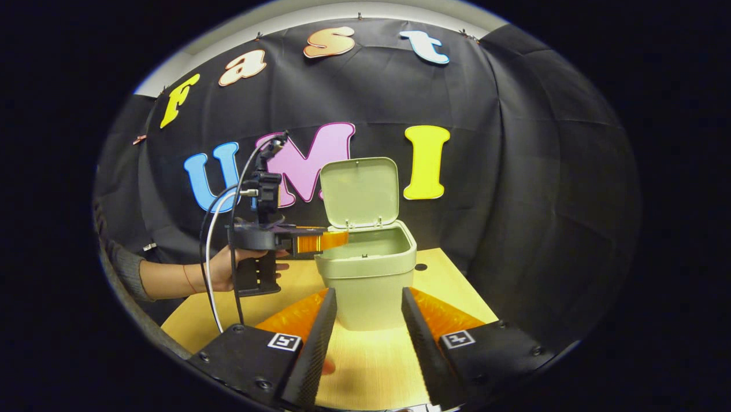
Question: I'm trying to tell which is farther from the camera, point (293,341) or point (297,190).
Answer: Point (297,190).

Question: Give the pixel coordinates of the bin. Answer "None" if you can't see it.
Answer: (366,265)

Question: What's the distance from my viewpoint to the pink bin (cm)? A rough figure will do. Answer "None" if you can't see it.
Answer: None

